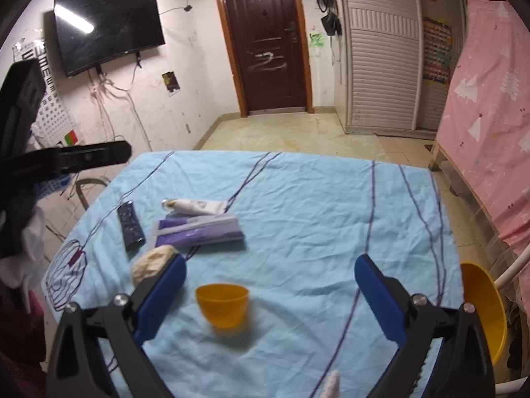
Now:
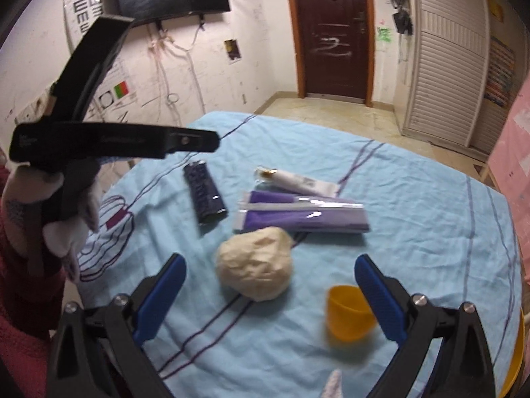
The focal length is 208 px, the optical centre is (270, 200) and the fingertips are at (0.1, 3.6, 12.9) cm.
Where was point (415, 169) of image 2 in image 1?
[306, 170]
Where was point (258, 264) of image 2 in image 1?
[151, 272]
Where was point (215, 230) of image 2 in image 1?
[138, 255]
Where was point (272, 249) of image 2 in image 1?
[161, 261]
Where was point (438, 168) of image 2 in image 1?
[335, 163]
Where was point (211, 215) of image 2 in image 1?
[133, 243]
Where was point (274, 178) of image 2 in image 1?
[175, 206]
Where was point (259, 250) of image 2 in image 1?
[152, 262]
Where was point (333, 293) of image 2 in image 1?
[199, 291]
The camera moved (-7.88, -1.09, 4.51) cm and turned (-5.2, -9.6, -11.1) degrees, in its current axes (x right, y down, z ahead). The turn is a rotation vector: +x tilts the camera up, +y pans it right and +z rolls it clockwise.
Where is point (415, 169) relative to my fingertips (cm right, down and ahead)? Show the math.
In image 1: (306, 170)
Lens distortion: too large to triangulate
Depth by eye ≈ 21.0 cm
Right of the camera ≈ 18.0 cm
Down from the camera ≈ -3.9 cm
Offset = (right, down, depth) - fingertips = (18.0, -3.9, 21.0) - (0.1, 3.6, 12.9) = (17.9, -7.5, 8.1) cm
Between the fingers? no
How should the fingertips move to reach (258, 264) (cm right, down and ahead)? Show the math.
In image 1: (151, 272)
Lens distortion: too large to triangulate
Depth by eye ≈ 12.8 cm
Right of the camera ≈ -0.7 cm
Down from the camera ≈ 4.1 cm
Offset = (right, down, depth) - fingertips = (-0.7, 4.1, 12.8) - (0.1, 3.6, 12.9) = (-0.8, 0.5, -0.1) cm
Between the fingers? yes
